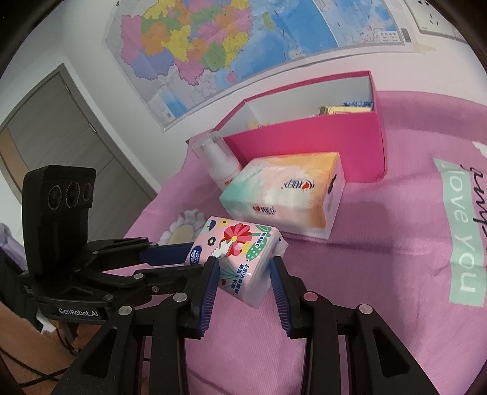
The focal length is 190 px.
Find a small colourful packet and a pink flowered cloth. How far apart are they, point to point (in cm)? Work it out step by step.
Small colourful packet: at (244, 247), depth ≈ 12.2 cm
Pink flowered cloth: at (389, 249), depth ≈ 12.9 cm
Gap in the image plane ≈ 13.0 cm
Depth gap = 12.9 − 12.2 = 0.7 cm
Distance = √(gap in the image plane² + depth gap²) = √(13.0² + 0.7²) = 13.0 cm
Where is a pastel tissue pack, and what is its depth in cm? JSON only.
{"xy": [293, 194], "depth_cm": 16.4}
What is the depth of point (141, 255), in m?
0.151
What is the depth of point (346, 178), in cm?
20.5
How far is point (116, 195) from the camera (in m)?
1.199
